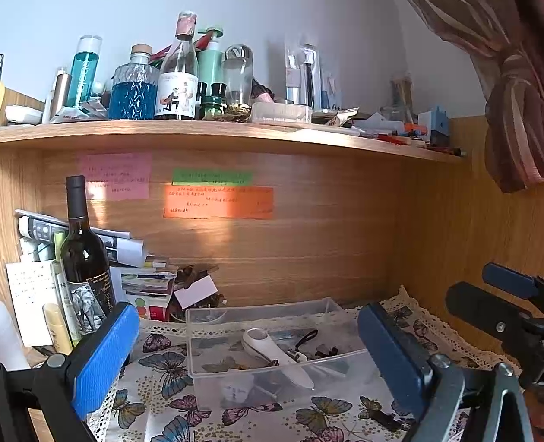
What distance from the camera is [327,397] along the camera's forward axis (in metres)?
0.299

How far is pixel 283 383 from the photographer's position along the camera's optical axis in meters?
0.283

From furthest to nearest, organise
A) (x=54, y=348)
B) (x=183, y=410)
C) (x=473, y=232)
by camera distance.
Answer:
(x=473, y=232) → (x=54, y=348) → (x=183, y=410)

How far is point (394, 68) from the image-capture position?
550 millimetres

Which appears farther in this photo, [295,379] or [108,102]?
[108,102]

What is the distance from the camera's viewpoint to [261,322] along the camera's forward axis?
0.452m

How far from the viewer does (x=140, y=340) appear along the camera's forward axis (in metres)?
0.363

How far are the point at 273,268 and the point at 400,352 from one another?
1.552 ft

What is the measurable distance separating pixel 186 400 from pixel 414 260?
516mm

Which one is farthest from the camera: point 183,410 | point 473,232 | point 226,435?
point 473,232

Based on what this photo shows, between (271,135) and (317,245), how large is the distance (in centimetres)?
33.0

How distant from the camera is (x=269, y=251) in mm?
533

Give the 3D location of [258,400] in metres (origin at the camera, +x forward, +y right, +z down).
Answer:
(0.279, -0.013, 0.225)

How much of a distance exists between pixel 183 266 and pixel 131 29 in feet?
1.675

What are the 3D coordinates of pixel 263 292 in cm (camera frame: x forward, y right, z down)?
(54.5, -1.7, 15.1)

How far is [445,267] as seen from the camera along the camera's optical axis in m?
0.435

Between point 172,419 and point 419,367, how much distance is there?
0.997 ft

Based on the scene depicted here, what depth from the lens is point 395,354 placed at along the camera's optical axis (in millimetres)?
75

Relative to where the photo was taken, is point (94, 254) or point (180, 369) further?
point (180, 369)

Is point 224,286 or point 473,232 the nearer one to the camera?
point 473,232

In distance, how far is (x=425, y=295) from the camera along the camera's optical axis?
481mm

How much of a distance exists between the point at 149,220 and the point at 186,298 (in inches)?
6.28

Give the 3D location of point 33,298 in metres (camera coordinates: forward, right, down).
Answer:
(0.269, -0.360, 0.116)
